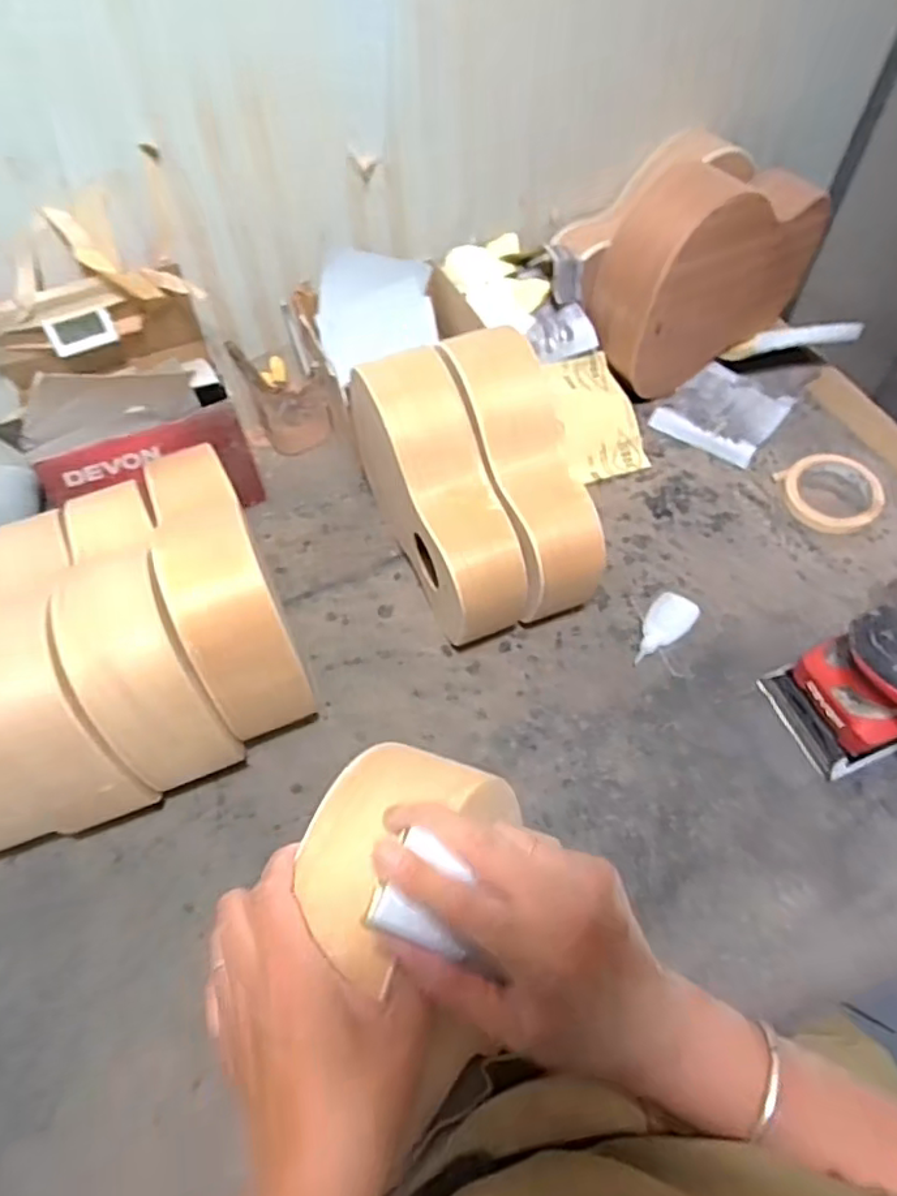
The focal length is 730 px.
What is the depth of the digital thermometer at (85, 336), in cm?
69.9
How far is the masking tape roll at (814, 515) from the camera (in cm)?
80.6
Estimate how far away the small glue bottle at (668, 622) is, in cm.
73.0
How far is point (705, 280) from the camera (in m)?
0.793
